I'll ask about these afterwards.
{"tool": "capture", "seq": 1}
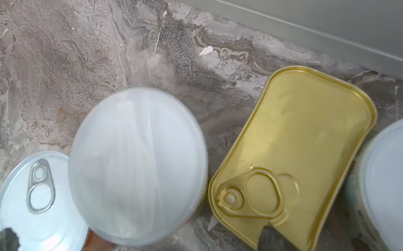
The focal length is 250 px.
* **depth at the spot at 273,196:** 15.3 cm
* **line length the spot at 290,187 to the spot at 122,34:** 20.1 cm
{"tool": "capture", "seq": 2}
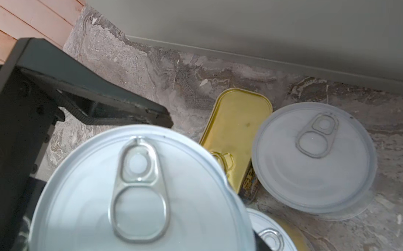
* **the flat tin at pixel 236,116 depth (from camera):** 25.8 cm
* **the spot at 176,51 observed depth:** 38.7 cm
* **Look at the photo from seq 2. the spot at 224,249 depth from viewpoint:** 8.6 cm
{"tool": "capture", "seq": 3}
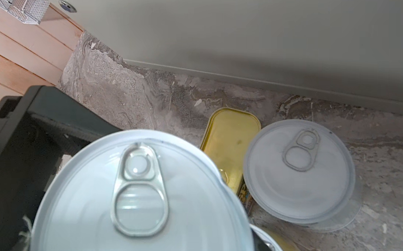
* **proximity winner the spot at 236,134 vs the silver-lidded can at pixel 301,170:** the silver-lidded can at pixel 301,170
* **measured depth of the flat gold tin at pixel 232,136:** 27.0 cm
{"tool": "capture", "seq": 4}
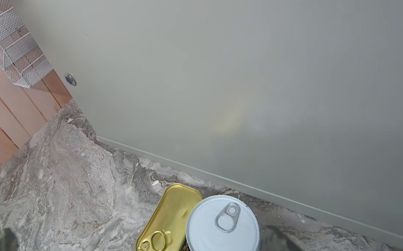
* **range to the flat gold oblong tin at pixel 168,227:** 31.4 cm
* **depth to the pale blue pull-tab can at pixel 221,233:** 28.3 cm
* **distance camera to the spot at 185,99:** 29.6 cm
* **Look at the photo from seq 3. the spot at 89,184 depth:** 8.2 cm
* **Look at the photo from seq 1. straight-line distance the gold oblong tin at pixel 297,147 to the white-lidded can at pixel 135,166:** 9.2 cm
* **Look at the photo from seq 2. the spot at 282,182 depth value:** 21.0 cm
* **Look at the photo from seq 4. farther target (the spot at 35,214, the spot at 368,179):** the spot at 35,214
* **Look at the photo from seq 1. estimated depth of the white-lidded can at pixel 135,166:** 12.3 cm
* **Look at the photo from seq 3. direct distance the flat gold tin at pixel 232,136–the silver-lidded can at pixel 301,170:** 7.0 cm
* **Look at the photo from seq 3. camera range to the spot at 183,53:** 31.5 cm
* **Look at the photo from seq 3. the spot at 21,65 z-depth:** 58.9 cm
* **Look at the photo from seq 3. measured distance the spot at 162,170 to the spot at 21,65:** 72.3 cm
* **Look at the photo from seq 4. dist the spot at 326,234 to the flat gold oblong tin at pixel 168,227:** 17.2 cm
